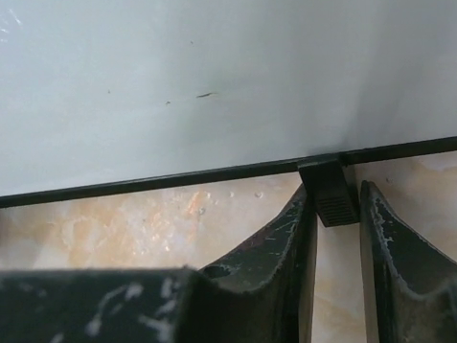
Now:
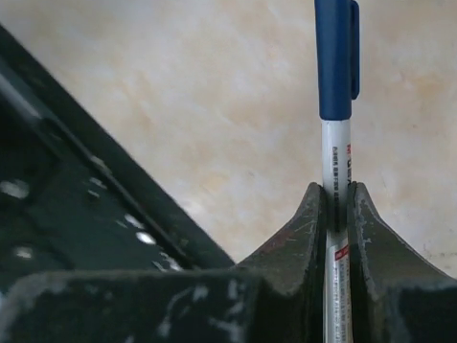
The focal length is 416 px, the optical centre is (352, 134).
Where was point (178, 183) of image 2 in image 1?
out of view
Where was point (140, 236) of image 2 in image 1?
out of view
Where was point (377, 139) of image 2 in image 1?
out of view
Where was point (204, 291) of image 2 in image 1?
on the gripper
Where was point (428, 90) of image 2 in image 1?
out of view
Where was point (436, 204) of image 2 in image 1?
out of view
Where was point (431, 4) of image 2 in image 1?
out of view
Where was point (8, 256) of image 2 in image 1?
out of view
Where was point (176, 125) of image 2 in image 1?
out of view
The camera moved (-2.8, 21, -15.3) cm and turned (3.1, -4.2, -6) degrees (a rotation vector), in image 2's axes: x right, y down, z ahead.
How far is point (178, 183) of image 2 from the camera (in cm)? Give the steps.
Same point in image 1: out of view, so can't triangulate
Depth ≈ 30.5 cm
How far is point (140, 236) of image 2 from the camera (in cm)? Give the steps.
Same point in image 1: out of view, so can't triangulate
Depth ≈ 30.1 cm
